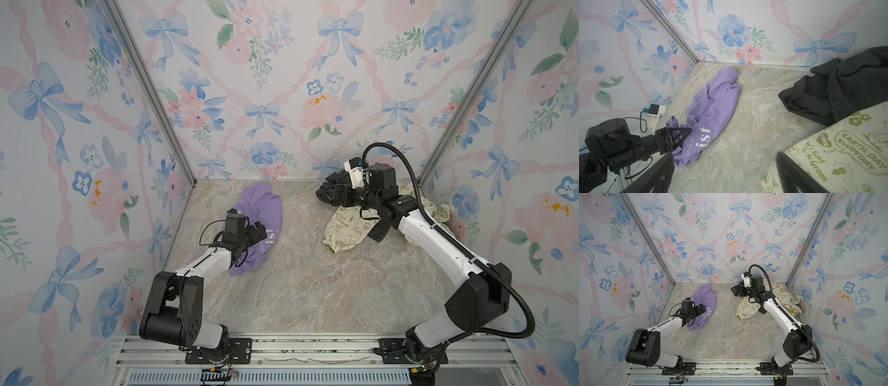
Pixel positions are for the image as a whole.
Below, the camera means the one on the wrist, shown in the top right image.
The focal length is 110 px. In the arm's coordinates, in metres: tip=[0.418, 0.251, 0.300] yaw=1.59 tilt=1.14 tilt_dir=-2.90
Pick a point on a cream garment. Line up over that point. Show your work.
Cream garment: pixel (846, 150)
Going straight down, the gripper lands at: (766, 172)
Error right in the image ≈ 0.167 m
Error up in the image ≈ 0.029 m
Image right, in the arm's axes = (cos(yaw), sin(yaw)) = (cos(1.59), sin(1.59)) = (-0.019, 1.000)
Image up, in the arm's axes = (-sin(yaw), cos(yaw)) = (-1.000, -0.019)
Move = error right · image right + error up · image up = 0.167 · (-0.019, 1.000) + 0.029 · (-1.000, -0.019) = (-0.032, 0.166) m
New position = tip + move = (0.418, 0.251) + (-0.032, 0.166) = (0.386, 0.417) m
Distance to move = √((-0.032)² + 0.166²) = 0.169 m
Lined up before the move (within 0.02 m)? 0.169 ≥ 0.02, so no
